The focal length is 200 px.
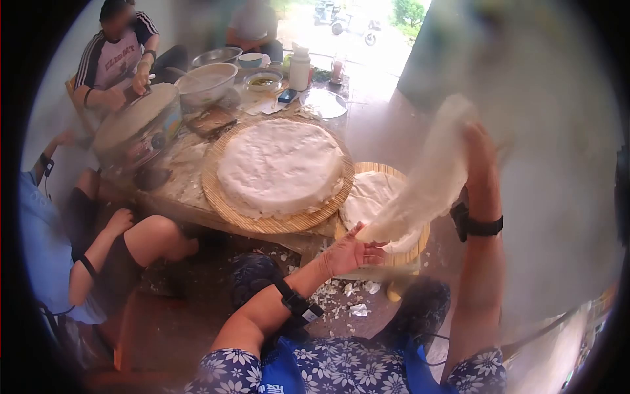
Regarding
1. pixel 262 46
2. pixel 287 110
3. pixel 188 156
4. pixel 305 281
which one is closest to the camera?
pixel 305 281

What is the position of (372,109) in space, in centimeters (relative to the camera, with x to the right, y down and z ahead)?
(43.8, -80.2, 170.1)

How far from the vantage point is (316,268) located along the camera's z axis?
37.5 centimetres

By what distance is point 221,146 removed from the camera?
542 mm

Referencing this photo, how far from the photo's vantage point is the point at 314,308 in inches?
13.69

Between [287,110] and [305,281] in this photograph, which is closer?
[305,281]

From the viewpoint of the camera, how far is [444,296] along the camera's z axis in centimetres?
42.0

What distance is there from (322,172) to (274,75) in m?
0.600

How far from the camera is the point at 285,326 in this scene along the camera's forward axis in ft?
1.576

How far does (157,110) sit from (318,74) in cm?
74.1

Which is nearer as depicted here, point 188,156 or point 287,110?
point 188,156

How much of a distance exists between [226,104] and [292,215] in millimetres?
542

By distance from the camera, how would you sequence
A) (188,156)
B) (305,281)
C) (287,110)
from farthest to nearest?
1. (287,110)
2. (188,156)
3. (305,281)

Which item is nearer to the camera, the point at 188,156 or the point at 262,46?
the point at 188,156

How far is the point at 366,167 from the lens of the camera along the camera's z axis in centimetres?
86.1

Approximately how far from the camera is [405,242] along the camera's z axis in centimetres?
67.5

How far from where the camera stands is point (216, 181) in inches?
18.54

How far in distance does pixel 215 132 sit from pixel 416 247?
0.832m

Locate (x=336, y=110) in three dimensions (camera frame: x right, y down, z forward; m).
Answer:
(0.046, -0.331, 0.733)

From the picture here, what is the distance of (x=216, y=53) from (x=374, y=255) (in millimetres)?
1199

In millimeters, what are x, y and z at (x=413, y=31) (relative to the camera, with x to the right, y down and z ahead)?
(4239, -7897, 6469)

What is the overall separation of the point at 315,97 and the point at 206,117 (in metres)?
0.448

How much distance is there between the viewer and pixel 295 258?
86.4 cm
